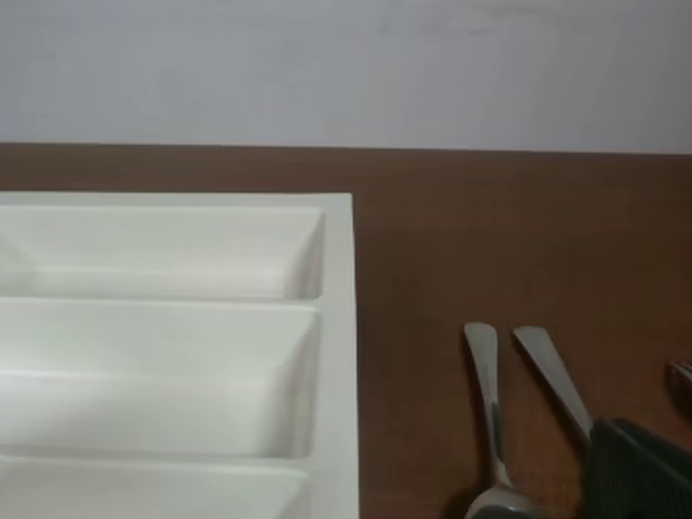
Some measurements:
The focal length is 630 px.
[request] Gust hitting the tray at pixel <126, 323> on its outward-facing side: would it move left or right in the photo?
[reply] right
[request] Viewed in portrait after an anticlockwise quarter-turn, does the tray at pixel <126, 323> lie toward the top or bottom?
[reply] bottom
